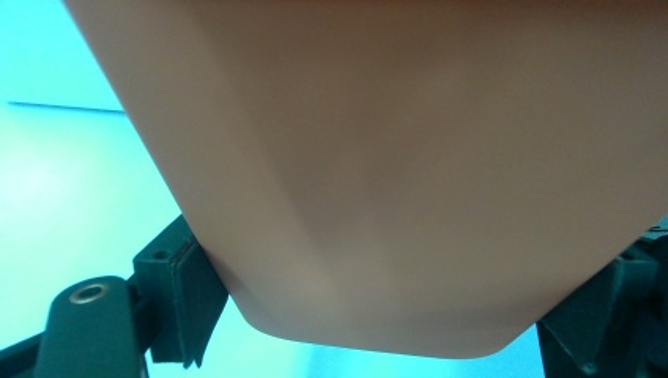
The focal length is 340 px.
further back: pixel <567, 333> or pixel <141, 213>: pixel <141, 213>
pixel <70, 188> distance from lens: 221 mm
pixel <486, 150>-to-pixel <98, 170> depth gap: 185 mm
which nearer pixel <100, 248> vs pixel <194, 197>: pixel <194, 197>
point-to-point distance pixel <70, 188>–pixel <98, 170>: 19 mm
